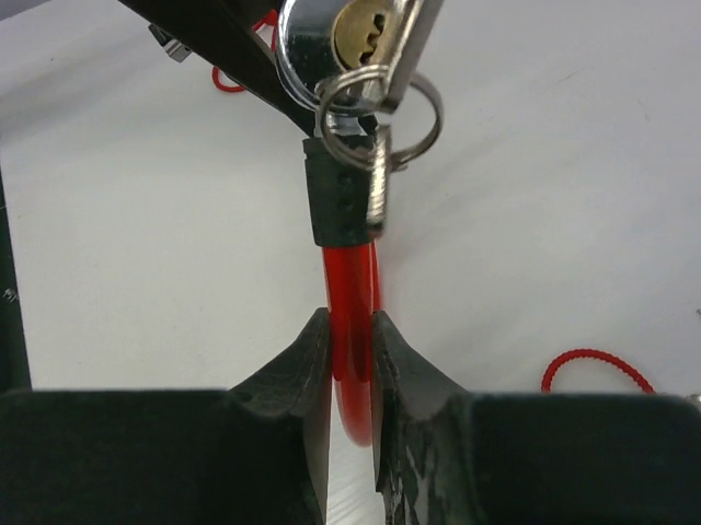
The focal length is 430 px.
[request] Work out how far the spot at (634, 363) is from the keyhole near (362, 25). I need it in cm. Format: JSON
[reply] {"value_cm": 26.5}
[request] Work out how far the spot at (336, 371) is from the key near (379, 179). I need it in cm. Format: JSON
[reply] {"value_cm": 6.3}
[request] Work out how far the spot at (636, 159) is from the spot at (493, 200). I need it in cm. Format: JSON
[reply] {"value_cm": 11.9}
